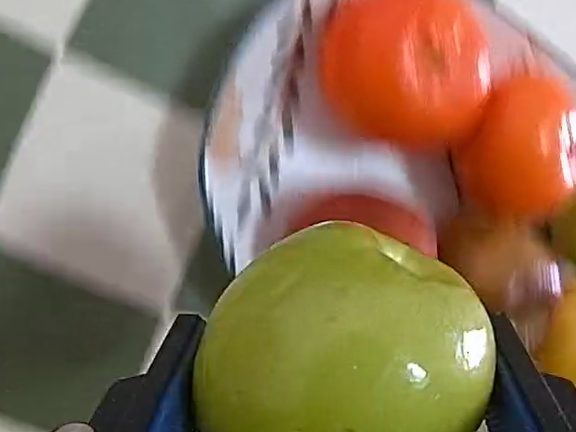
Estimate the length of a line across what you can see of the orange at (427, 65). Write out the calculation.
Physical size: about 6.1 cm
Edge pixels: (319, 65), (489, 65)
Size in the image = 489 - 319 = 170 px
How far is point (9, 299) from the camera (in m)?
0.195
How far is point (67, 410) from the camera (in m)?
0.207
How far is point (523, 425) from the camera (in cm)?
7.9
